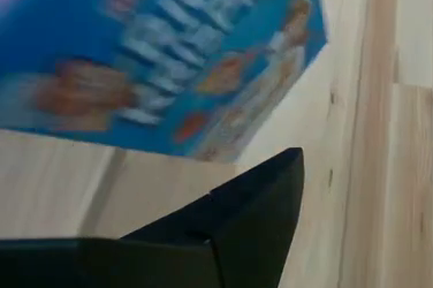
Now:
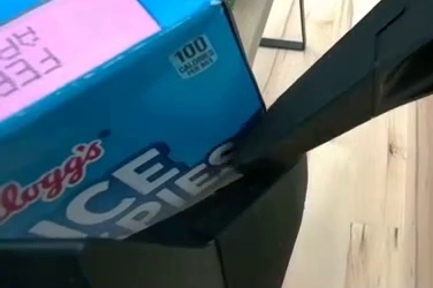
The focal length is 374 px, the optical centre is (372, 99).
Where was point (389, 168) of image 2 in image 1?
[330, 115]
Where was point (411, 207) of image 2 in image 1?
[347, 151]
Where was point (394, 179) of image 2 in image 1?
[333, 125]
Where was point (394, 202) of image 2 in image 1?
[331, 145]
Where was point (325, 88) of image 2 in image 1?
moved
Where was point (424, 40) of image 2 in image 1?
moved
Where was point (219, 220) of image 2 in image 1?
on the gripper
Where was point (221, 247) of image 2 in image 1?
on the gripper
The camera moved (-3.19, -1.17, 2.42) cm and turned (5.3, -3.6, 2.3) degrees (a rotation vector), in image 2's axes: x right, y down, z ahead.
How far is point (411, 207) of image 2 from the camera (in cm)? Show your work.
Same point in image 1: (347, 151)
Lens distortion: small
With the camera's turn undone = (347, 151) rotated by (-5.3, 3.6, -2.3) degrees = (373, 187)
Shift in x = 373 - 411 = -38 px
Pixels from centre = 373 - 372 = 1 px
Depth = (focal length × move right - pixels from centre × move ahead) / shift = (374 × (-3.19) - 1 × 2.42) / (-38) = (-1193.06 - 2.42) / (-38) = -1195.48 / (-38) = 31.5 cm
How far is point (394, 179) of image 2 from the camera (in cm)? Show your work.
Same point in image 1: (333, 125)
Lens distortion: small
With the camera's turn undone = (333, 125) rotated by (-5.3, 3.6, -2.3) degrees = (358, 161)
Shift in x = 358 - 394 = -36 px
Pixels from centre = 358 - 372 = -14 px
Depth = (focal length × move right - pixels from centre × move ahead) / shift = (374 × (-3.19) - (-14) × 2.42) / (-36) = (-1193.06 - (-33.88)) / (-36) = -1159.18 / (-36) = 32.2 cm
